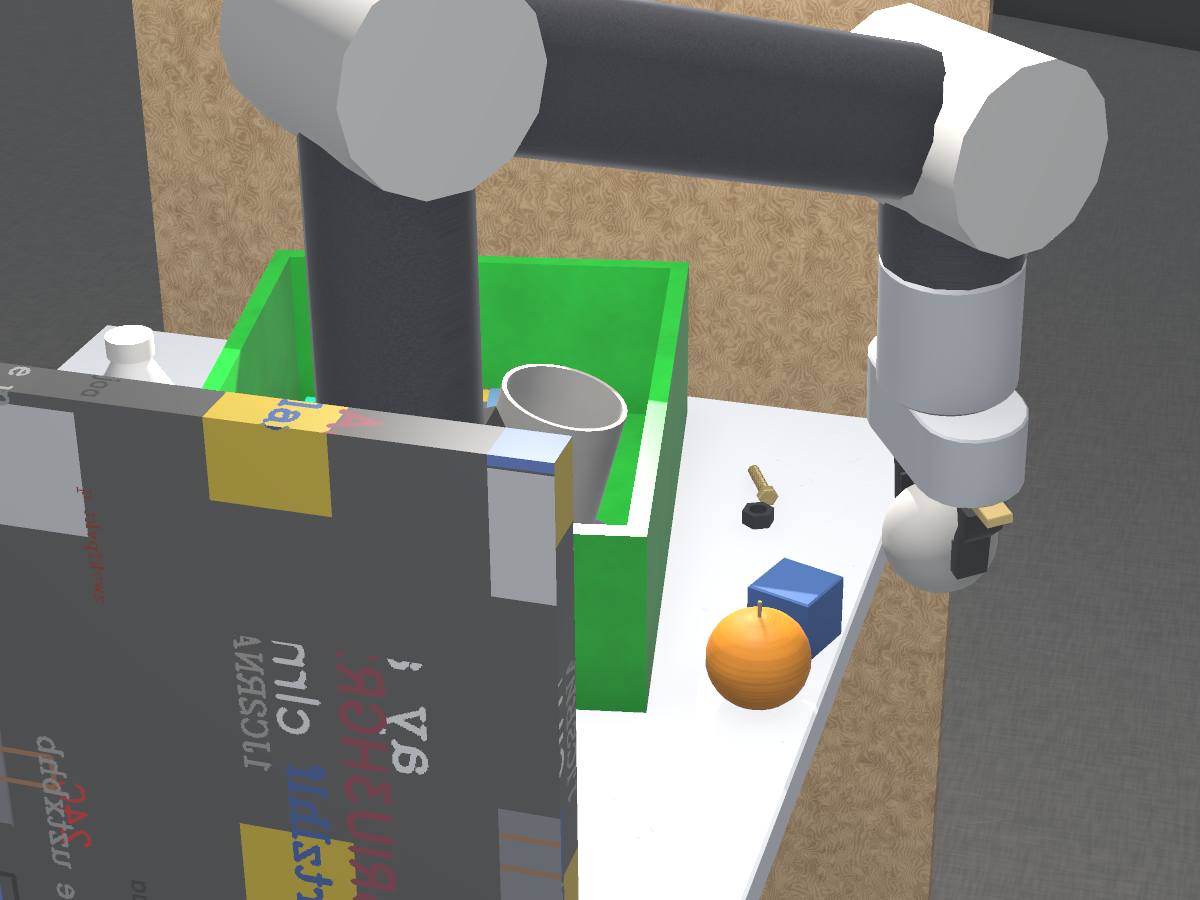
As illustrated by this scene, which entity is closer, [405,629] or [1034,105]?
[405,629]

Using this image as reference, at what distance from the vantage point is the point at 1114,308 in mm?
3460

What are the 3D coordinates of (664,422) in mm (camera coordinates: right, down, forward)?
(40, -17, 1519)

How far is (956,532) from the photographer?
1289 mm

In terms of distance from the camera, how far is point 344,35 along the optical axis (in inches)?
37.57

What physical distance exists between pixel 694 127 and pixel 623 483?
645 millimetres

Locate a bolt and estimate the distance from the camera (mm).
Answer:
(762,486), 1675 mm

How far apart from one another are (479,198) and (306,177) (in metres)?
0.908

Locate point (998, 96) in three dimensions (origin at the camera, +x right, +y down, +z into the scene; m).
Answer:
(0.184, -0.163, 1.125)

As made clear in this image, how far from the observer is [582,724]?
4.709ft

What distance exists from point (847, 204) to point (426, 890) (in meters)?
1.050

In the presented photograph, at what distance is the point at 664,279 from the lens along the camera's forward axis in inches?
68.43

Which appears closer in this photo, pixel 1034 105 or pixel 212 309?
pixel 1034 105

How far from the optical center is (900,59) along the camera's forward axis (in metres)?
1.136

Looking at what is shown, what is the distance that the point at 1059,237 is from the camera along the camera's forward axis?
369.3 centimetres

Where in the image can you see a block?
(803, 599)

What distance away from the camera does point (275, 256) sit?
175.8 centimetres

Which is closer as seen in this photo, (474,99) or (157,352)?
(474,99)

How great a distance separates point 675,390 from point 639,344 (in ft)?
0.462
